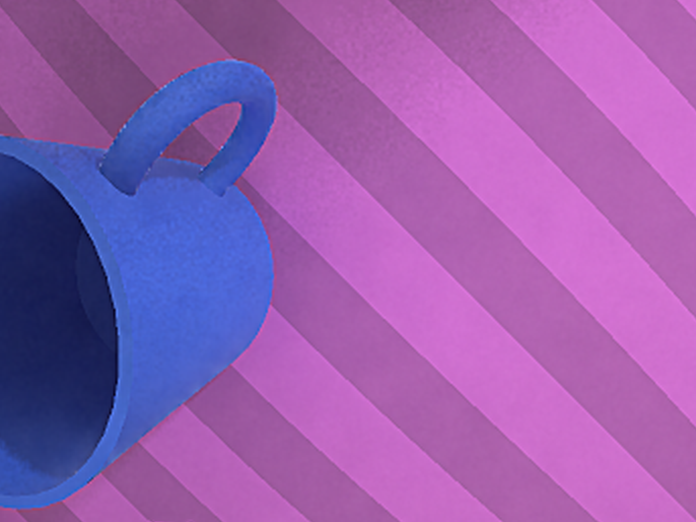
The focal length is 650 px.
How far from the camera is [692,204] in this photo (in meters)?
0.20

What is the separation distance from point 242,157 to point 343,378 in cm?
8.3

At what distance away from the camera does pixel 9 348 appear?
17.8cm

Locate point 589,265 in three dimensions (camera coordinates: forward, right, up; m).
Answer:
(0.206, 0.080, -0.001)

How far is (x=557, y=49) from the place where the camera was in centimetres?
20.1

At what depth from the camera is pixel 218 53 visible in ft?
0.71

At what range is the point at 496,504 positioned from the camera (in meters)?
0.22

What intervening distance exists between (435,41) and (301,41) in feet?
0.15

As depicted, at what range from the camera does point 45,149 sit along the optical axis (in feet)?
0.40

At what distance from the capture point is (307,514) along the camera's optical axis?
228 millimetres

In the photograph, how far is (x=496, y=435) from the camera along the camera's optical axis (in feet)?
0.71

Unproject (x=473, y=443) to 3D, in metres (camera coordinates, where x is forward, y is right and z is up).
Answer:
(0.217, 0.043, -0.064)
